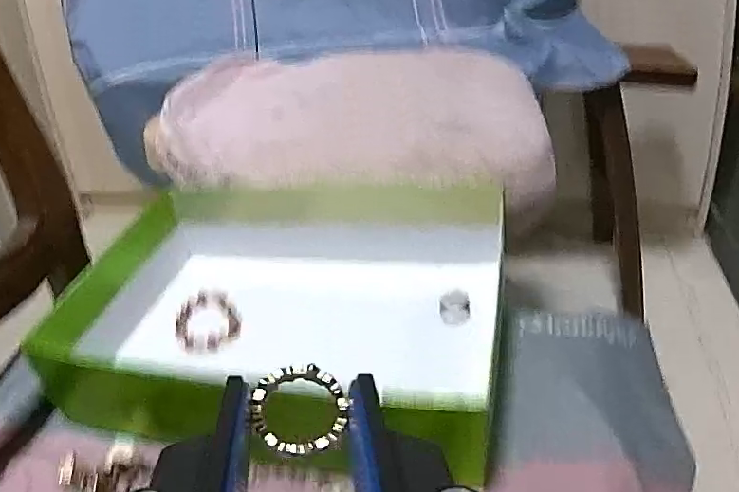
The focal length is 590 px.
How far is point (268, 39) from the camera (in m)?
0.978
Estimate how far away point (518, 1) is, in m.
0.900
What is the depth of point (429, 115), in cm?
51.7
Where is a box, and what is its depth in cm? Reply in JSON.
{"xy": [336, 279], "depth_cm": 45.4}
